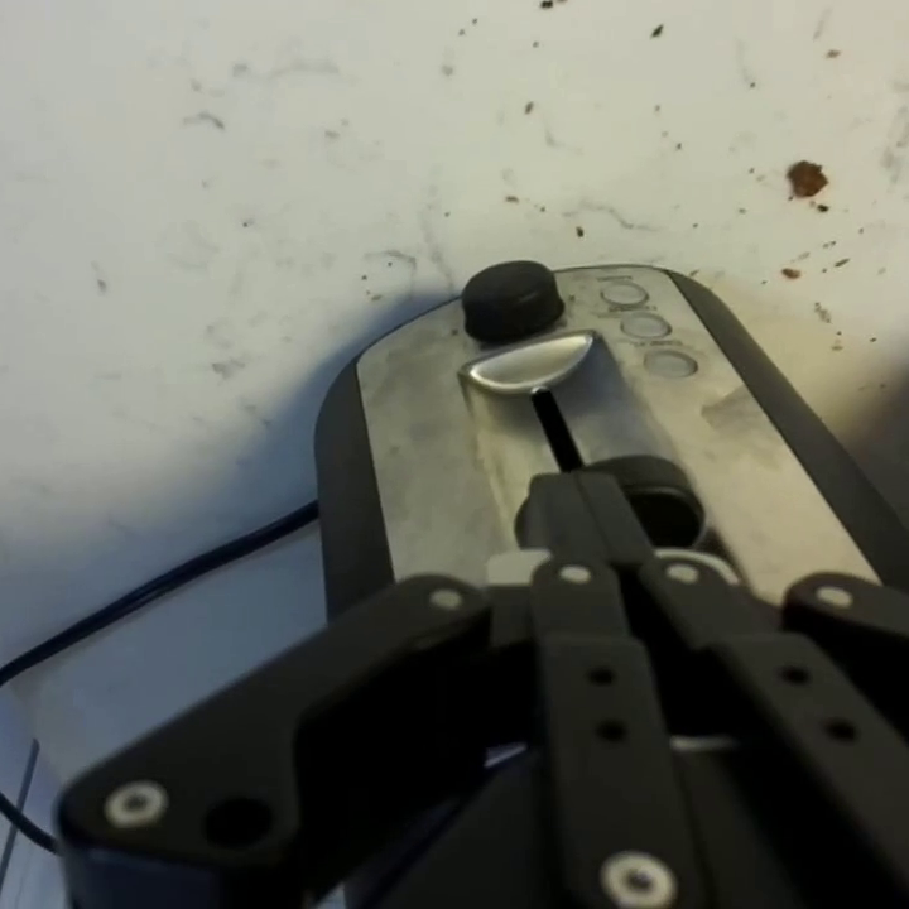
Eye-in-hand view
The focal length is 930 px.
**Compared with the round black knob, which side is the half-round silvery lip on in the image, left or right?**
Left

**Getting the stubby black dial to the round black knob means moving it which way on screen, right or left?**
Right

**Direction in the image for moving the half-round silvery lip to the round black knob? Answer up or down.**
Down

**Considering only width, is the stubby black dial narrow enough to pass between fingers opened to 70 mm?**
Yep

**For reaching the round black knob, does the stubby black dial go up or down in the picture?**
Down

